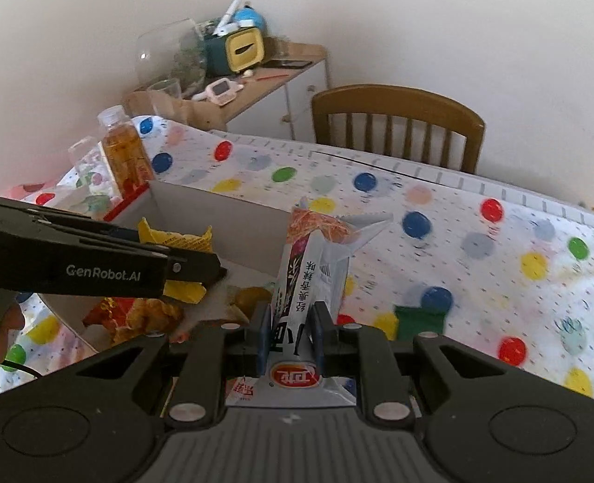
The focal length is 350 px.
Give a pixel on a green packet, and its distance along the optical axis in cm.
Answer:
(419, 319), 29.9 cm

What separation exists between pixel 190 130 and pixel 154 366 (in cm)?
66.7

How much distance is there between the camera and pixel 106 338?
33.9cm

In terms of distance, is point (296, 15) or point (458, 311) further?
point (296, 15)

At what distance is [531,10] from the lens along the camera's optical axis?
66.7cm

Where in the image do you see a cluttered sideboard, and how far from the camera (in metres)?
(252, 77), 0.951 metres

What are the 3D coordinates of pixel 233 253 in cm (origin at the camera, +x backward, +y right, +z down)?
(-42.8, -7.9, 1.5)

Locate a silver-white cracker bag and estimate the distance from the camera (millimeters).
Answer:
[310,261], 130 millimeters

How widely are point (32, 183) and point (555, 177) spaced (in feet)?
5.139

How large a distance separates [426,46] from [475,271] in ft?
2.813

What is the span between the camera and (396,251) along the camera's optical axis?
0.427 meters

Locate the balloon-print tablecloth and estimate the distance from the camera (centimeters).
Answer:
[526, 242], 40.6 centimeters

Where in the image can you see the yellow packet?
(175, 242)

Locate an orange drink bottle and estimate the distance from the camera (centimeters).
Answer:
[124,149], 47.7 centimeters

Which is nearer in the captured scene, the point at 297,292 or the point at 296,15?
the point at 297,292

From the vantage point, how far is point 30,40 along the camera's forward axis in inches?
20.53

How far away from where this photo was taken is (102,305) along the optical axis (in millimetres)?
337

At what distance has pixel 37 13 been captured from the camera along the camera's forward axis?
50.5cm

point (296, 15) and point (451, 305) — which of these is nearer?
point (451, 305)

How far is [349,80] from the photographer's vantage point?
1129mm

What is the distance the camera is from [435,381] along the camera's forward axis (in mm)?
70

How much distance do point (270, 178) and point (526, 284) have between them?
1.389 feet

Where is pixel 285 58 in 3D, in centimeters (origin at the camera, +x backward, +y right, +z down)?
(-107.3, -3.7, -61.9)
